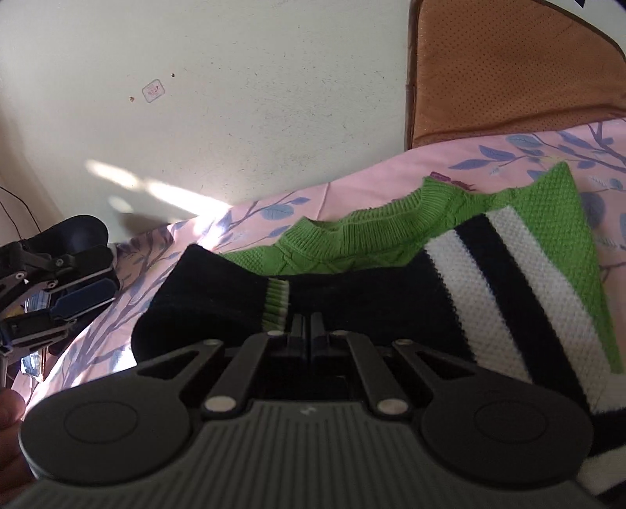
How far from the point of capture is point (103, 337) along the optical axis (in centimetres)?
28.4

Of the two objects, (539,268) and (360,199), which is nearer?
(539,268)

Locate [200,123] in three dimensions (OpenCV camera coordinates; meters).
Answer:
(-0.138, -0.168, 0.332)

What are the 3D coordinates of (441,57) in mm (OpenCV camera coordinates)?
(142, -208, 232)

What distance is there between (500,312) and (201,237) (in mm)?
365

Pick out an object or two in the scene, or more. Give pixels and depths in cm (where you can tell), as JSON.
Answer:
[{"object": "brown perforated cushion", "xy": [508, 70], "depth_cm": 21.6}, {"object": "green-and-white ribbed cuff", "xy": [276, 303]}]

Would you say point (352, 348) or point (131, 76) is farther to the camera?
point (131, 76)

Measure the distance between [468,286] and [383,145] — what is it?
0.813 ft

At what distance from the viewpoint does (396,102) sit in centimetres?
28.8

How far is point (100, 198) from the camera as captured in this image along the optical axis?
1.407 feet

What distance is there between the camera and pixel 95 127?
33.7 cm

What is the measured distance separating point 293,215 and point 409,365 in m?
0.27

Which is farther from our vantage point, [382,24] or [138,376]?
[382,24]

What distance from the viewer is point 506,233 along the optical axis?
13.0cm

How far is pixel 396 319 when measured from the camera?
13.2 cm

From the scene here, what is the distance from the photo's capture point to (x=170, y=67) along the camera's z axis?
281mm

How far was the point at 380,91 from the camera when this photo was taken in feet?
0.93

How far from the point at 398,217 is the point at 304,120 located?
18.3 cm
